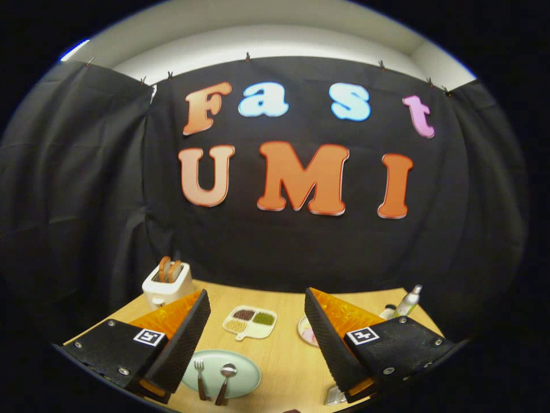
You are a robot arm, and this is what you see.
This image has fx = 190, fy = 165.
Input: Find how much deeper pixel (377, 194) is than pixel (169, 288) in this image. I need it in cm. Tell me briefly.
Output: Roughly 24.0 centimeters.
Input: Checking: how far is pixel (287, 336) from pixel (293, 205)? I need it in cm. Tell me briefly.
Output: ~54.6 centimeters
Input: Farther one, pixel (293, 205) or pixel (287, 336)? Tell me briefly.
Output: Pixel (293, 205), by depth.
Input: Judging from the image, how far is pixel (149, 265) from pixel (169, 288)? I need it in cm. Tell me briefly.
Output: That's roughly 61.9 centimeters.
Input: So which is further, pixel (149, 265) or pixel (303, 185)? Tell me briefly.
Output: Pixel (149, 265) is farther.
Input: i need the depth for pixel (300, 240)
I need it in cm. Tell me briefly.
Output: Its depth is about 75.7 centimeters.
